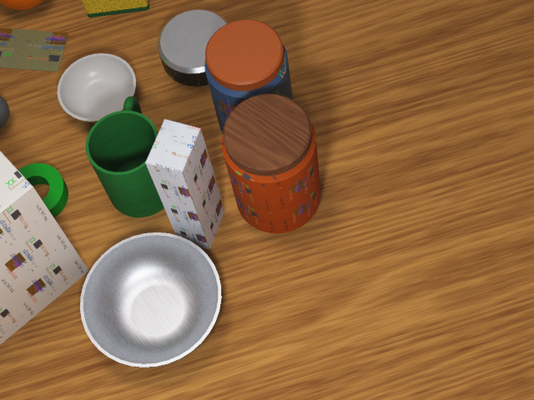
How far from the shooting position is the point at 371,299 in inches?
38.33

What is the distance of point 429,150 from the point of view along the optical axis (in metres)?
1.040

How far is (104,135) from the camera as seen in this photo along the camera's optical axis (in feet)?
3.271

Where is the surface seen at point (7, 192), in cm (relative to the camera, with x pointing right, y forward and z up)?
(-21.9, 84.1, 0.6)

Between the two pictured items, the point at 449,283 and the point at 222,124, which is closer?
the point at 449,283

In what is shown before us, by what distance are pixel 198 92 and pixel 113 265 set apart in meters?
0.228

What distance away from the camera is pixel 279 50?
3.137 feet

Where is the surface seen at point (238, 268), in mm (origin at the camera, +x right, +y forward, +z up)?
(-29, 1001, -69)

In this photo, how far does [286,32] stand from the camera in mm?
1121

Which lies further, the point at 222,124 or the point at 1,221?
the point at 222,124

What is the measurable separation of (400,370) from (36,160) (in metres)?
0.449

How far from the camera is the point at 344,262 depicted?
3.258 feet

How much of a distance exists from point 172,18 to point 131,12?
7.4cm

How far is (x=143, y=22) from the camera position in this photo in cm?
114.5

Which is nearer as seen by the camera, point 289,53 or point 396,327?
point 396,327

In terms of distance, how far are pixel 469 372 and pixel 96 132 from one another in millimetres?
428

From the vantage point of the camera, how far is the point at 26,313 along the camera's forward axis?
3.220ft
